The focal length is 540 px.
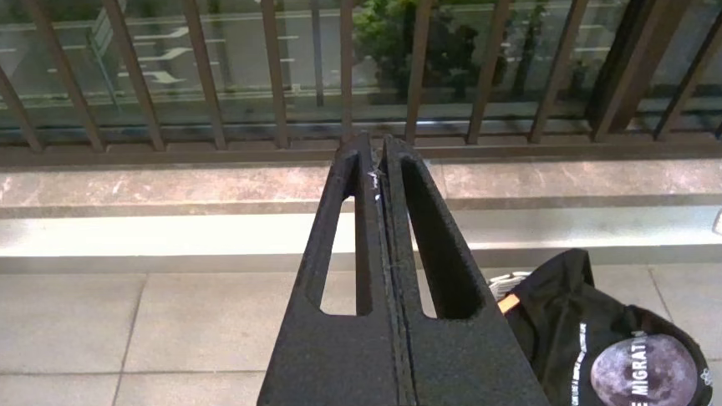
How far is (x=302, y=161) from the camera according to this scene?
1.100 m

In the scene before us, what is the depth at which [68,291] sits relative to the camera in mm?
1221

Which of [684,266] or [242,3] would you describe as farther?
[684,266]

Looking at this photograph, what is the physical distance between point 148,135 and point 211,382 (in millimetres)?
518

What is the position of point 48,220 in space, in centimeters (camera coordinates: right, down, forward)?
(-67.0, 3.8, 112.4)

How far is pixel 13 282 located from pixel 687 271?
157.4 cm

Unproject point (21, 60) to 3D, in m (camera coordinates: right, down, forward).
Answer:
(-0.607, -0.255, 0.917)

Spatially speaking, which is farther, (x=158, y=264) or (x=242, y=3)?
(x=158, y=264)

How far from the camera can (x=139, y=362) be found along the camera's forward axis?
1.132 meters

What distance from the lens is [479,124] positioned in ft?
3.488

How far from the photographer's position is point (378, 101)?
104.2 centimetres

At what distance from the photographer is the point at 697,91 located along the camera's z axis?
107.8 cm

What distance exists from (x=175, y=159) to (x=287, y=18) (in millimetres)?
386

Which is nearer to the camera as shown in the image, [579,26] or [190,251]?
[579,26]

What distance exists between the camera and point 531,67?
3.296 feet

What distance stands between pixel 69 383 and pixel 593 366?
992mm

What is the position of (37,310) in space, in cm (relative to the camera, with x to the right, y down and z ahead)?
(-73.6, 24.4, 119.6)

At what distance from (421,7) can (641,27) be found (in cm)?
37.3

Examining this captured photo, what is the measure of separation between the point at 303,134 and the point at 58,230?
582mm

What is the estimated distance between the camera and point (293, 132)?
42.52 inches

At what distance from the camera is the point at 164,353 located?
45.01 inches
